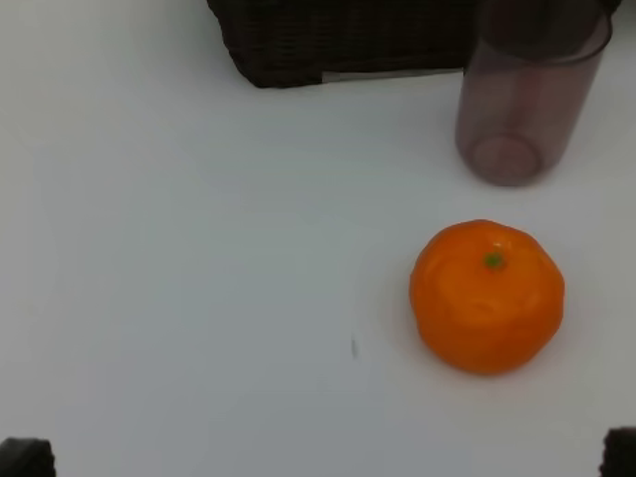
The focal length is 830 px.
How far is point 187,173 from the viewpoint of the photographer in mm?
507

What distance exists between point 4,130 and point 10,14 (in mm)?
114

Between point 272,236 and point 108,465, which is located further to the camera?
point 272,236

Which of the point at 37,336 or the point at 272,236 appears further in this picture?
the point at 272,236

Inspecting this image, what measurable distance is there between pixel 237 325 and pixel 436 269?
0.111 meters

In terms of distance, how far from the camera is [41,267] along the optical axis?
1.524 ft

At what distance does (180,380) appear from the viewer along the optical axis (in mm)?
424

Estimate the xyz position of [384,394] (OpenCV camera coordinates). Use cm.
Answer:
(3.3, 7.8, 42.1)

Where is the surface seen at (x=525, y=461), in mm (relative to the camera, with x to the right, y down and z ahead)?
(98, 106, 401)

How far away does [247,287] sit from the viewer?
0.458 m

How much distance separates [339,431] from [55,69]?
0.318 m

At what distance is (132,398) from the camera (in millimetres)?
418

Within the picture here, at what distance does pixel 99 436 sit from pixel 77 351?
0.051m

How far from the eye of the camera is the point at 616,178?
19.97 inches

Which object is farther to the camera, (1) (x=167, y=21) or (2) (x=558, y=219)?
(1) (x=167, y=21)

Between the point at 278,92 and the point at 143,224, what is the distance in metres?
0.133

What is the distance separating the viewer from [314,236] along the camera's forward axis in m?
0.480

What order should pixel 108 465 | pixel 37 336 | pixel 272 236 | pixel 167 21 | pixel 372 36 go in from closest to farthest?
1. pixel 108 465
2. pixel 37 336
3. pixel 272 236
4. pixel 372 36
5. pixel 167 21

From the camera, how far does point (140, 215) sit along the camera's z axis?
1.599ft

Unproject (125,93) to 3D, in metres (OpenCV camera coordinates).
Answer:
(-0.126, -0.095, 0.547)

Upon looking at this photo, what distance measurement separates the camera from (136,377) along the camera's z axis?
42.5 cm

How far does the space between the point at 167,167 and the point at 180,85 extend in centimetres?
7.2

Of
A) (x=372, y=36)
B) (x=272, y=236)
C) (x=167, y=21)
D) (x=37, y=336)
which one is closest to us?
(x=37, y=336)
